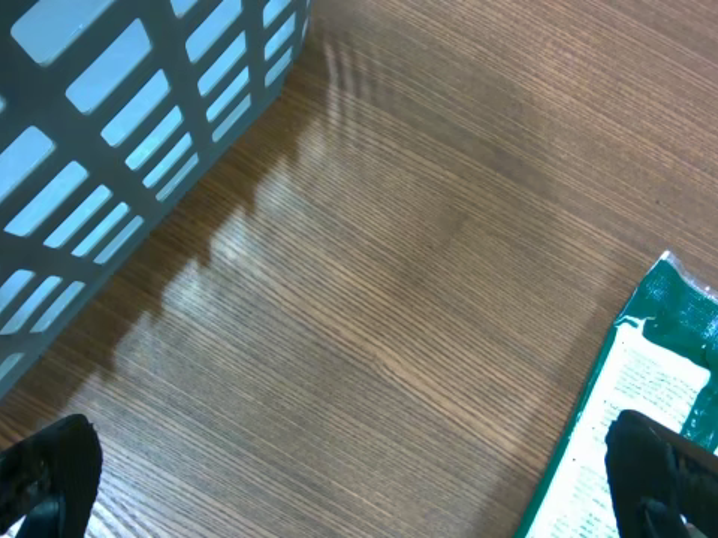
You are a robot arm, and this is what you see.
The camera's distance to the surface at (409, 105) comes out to 11.3 inches.
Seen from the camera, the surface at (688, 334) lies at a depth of 10.3 inches.
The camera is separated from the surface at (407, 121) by 11.2 inches.
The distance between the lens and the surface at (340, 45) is 11.4 inches.
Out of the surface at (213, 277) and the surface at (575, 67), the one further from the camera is the surface at (575, 67).
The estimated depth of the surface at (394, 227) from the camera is 10.7 inches.
